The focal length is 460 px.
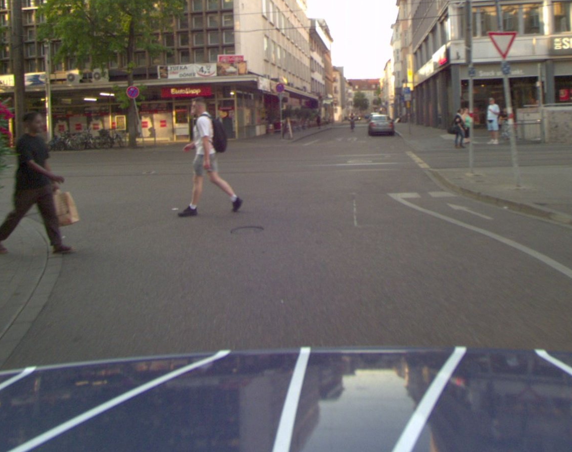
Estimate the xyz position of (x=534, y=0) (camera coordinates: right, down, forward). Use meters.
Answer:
(13.53, -11.98, 22.26)

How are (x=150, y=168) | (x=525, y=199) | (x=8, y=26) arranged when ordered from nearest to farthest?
(x=525, y=199) < (x=150, y=168) < (x=8, y=26)

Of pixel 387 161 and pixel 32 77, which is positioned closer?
pixel 387 161

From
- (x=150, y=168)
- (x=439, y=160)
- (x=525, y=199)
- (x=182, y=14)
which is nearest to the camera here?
(x=525, y=199)

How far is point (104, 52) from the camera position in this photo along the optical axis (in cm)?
2247

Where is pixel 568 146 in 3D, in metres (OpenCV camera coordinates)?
(10.74, -2.93, 16.73)

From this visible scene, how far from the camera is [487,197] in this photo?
770 cm

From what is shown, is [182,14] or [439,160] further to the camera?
[182,14]

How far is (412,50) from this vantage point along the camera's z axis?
45744 mm

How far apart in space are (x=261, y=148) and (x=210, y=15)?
30.8 feet

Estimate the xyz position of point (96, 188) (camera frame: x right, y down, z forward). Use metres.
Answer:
(-4.73, -0.99, 11.86)

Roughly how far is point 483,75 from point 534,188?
725 inches

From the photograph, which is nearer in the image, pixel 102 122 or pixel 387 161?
pixel 387 161

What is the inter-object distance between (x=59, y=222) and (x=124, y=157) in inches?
632

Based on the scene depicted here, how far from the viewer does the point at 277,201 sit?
28.9 feet

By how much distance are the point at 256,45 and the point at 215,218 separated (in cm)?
2363

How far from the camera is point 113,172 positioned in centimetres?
1559

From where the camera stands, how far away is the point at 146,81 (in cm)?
2537

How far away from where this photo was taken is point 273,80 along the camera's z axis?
32.4 m

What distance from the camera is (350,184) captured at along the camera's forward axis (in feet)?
34.0

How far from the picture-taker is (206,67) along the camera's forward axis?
2489 centimetres

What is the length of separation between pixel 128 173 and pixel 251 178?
200 inches

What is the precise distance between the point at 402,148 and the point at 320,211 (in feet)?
43.5
